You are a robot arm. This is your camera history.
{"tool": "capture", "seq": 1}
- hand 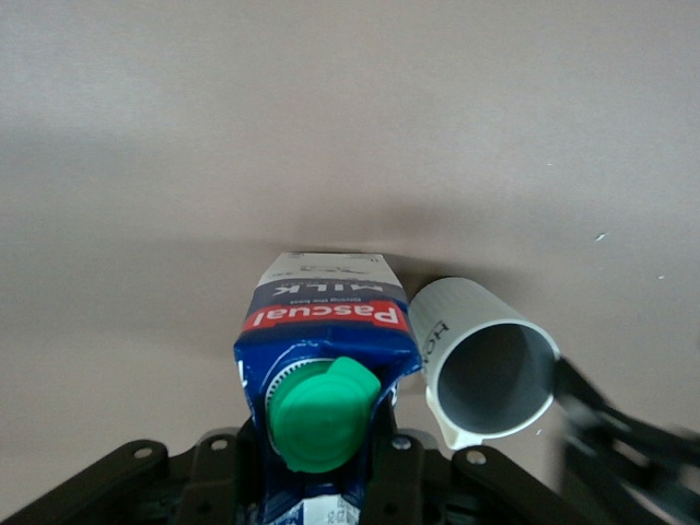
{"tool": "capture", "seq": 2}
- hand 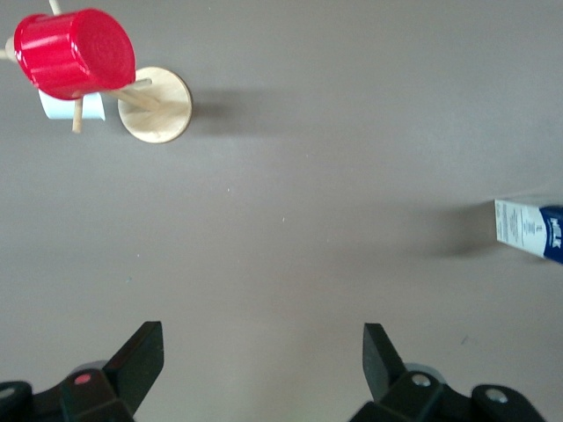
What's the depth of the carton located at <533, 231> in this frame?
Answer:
48.7cm
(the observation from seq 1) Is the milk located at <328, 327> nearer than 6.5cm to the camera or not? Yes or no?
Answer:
no
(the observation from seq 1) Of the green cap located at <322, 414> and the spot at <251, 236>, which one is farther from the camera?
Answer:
the spot at <251, 236>
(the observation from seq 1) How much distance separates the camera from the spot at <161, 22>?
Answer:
27.0cm
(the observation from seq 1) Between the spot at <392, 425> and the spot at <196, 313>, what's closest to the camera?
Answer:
the spot at <392, 425>
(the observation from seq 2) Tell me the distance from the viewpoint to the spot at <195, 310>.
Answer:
62.9cm
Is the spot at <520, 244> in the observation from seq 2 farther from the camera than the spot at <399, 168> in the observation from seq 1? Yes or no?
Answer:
yes
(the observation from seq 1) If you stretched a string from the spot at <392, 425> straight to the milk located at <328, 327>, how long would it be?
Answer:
3.6cm
